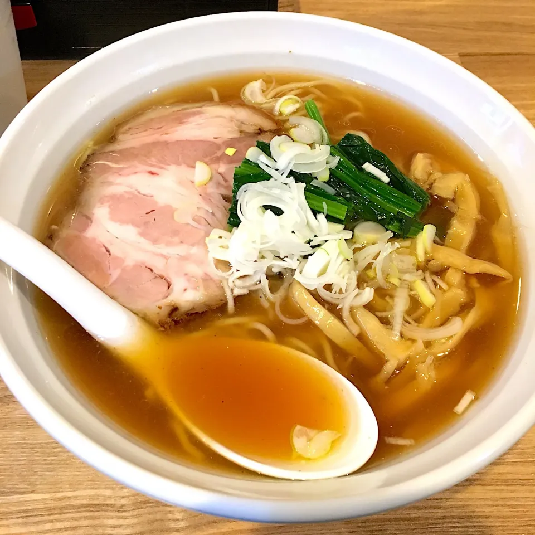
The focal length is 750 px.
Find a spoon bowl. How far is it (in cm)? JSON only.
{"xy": [340, 449], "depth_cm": 23.8}
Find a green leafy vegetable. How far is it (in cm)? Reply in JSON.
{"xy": [349, 187], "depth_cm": 28.2}
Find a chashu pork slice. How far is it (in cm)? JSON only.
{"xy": [159, 207], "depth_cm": 28.2}
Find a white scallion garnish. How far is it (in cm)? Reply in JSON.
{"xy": [312, 441], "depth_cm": 24.0}
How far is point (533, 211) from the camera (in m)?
0.284
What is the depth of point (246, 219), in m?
0.268
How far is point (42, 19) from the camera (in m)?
0.340
